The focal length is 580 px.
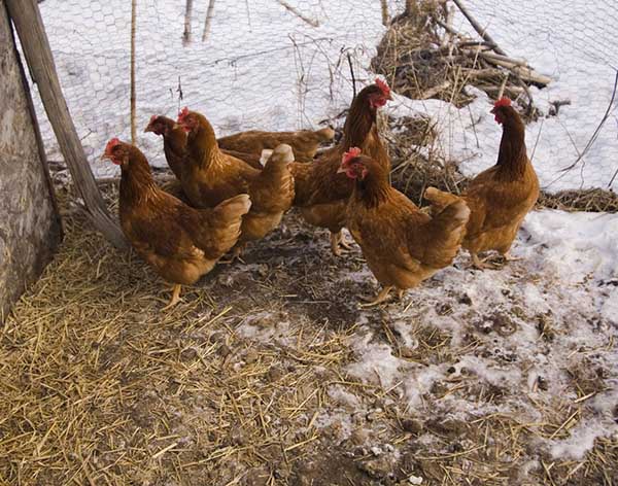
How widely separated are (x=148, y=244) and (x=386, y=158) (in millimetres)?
1383

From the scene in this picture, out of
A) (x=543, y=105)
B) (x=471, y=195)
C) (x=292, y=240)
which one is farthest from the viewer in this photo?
(x=543, y=105)

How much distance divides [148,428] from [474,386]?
4.69 feet

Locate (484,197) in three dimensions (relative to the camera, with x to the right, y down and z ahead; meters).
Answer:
(0.89, -0.23, 2.96)

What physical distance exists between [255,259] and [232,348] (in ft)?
2.45

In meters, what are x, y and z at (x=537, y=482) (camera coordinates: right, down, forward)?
(0.87, 0.92, 2.22)

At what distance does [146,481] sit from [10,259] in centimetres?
144

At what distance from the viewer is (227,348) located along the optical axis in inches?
111

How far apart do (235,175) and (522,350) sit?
1.72 metres

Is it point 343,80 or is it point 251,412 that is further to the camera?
point 343,80

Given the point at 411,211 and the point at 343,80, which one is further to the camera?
the point at 343,80

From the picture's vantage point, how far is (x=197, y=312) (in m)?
3.07

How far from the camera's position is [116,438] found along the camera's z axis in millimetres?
2398

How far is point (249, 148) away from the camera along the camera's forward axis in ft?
11.6

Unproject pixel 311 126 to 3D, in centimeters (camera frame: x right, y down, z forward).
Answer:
(2, -87, 430)

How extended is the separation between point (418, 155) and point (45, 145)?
2.71 m

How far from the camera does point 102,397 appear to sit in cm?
257

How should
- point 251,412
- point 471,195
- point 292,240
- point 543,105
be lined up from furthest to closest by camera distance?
point 543,105
point 292,240
point 471,195
point 251,412

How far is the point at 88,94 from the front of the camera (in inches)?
186

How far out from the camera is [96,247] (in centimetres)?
350

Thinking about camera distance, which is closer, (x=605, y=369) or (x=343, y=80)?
(x=605, y=369)

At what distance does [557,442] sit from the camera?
2367mm

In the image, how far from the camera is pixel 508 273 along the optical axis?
3.26 m
